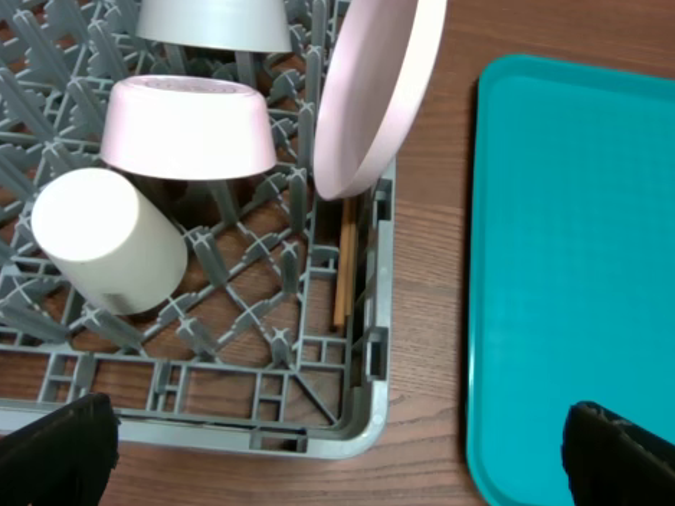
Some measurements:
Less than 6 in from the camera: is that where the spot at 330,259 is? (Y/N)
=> N
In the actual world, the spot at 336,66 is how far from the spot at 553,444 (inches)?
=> 13.5 in
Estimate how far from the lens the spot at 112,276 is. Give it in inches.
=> Estimated at 10.6 in.
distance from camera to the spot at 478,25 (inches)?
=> 19.3 in.
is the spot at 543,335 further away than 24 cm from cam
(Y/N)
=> Y
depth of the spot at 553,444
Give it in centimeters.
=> Close to 34.3 cm.
